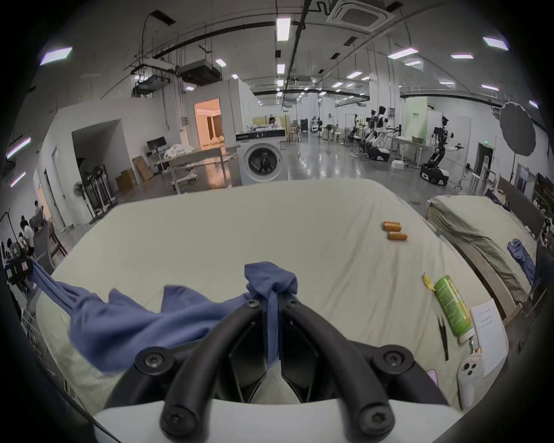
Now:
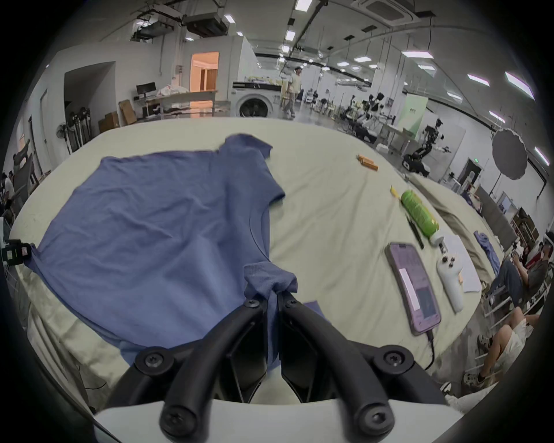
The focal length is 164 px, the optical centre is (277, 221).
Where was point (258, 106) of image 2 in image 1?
[267, 153]
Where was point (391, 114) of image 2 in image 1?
[396, 125]
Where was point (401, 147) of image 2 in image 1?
[415, 156]
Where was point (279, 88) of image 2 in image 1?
[282, 132]
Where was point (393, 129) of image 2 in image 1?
[403, 140]
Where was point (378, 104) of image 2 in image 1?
[382, 118]
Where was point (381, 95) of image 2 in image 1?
[382, 108]
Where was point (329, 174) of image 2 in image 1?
[351, 286]
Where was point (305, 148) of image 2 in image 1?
[321, 237]
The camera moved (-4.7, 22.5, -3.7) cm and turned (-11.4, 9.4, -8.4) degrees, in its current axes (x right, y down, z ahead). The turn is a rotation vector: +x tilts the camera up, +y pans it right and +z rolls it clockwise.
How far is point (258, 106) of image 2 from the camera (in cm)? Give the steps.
Same point in image 1: (267, 153)
Lens distortion: too large to triangulate
Depth ≈ 169.8 cm
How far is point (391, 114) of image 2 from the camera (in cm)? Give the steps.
Same point in image 1: (396, 125)
Lens distortion: too large to triangulate
Depth ≈ 460.5 cm
